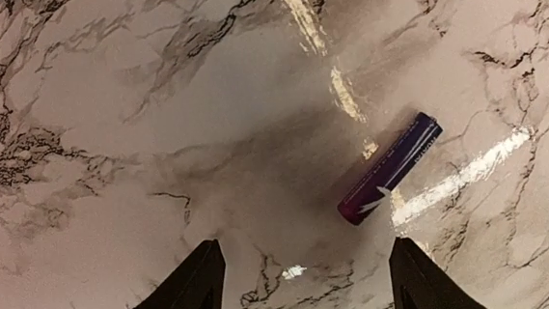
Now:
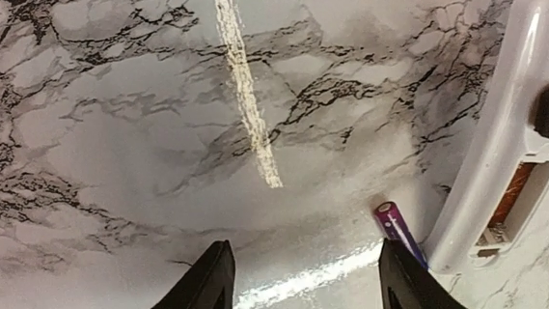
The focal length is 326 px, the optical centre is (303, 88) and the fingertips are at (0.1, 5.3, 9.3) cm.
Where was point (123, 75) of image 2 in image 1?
[76, 11]
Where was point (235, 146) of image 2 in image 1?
[189, 45]
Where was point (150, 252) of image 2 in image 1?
[131, 187]
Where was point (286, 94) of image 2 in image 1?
out of view
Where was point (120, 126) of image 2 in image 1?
[81, 60]
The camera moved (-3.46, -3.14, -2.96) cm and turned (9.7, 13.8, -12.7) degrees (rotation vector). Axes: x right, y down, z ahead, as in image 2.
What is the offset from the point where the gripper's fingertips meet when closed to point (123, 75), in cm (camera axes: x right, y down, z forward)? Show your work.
Same point in image 1: (76, 11)
Lens distortion: too large to triangulate
Depth ≈ 11.9 cm
Right of the camera ≈ -7.3 cm
Down from the camera ≈ -0.5 cm
From the fingertips = (right, down, depth) - fingertips = (-7.3, -0.5, 11.9) - (0.1, 5.3, 9.3) = (-7.4, -5.8, 2.6) cm
Between the fingers? no
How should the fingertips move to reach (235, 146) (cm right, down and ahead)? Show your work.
Same point in image 1: (189, 45)
Lens distortion: small
Corrected for the turn = (189, 45) rotated by (-9.7, -13.8, 12.7) degrees = (102, 63)
Disparity in x = 102 - 235 = -133 px
Pixels from centre = 102 - 303 = -201 px
Depth = (focal length · move right - pixels from centre · move ahead) / disparity = (326 · (-3.46) - (-201) · (-2.96)) / (-133) = (-1127.96 - 594.96) / (-133) = -1722.92 / (-133) = 13.0 cm
Right of the camera = (x - centre x) · depth / focal length = (235 - 303) · 13.0 / 326 = -2.7 cm
Down from the camera = (y - centre y) · depth / focal length = (146 - 88) · 13.0 / 326 = 2.3 cm
From the fingertips = (right, down, depth) - fingertips = (-2.7, 2.3, 13.0) - (0.1, 5.3, 9.3) = (-2.8, -3.0, 3.7) cm
Between the fingers? no
